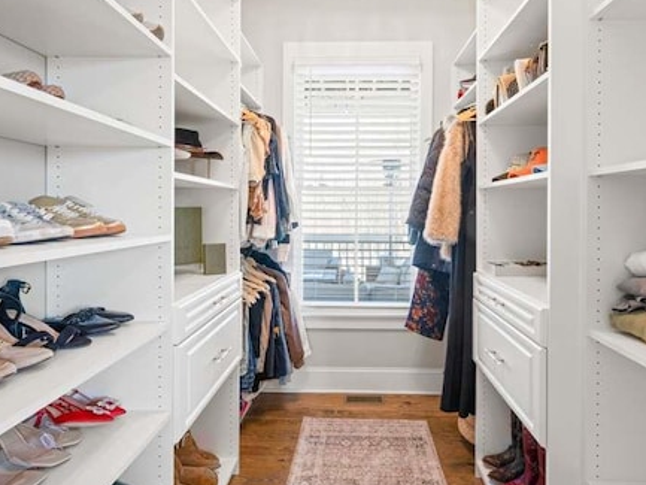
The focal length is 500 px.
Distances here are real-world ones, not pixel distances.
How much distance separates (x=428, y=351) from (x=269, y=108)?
186 centimetres

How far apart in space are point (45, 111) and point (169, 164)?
470 mm

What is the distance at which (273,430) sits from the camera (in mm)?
2739

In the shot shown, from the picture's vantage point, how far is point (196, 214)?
221 cm

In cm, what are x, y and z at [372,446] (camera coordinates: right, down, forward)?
(25, 101, 251)

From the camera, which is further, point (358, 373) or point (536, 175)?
point (358, 373)

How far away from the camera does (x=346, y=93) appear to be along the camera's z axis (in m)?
3.20

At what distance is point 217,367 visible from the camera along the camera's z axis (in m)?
1.93

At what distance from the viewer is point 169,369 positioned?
4.92 feet

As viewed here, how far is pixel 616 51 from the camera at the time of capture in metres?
1.31

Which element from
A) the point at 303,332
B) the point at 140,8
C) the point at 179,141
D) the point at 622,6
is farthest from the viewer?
the point at 303,332

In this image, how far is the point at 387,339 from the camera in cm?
324

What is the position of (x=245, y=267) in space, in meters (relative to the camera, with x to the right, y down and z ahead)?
(-0.40, 0.13, 2.62)

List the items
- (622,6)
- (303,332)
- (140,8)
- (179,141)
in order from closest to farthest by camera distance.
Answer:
1. (622,6)
2. (140,8)
3. (179,141)
4. (303,332)

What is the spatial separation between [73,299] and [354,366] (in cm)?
208

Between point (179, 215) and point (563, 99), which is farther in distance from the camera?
point (179, 215)

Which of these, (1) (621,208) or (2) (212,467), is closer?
(1) (621,208)

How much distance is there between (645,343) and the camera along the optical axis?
1.19m

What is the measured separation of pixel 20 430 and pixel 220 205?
1.21 meters

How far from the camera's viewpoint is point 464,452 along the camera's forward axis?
2451 mm

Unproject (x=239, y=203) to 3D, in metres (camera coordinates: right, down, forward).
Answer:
(-0.37, -0.18, 2.27)

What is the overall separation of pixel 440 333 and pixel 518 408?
980mm

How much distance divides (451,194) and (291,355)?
125 cm
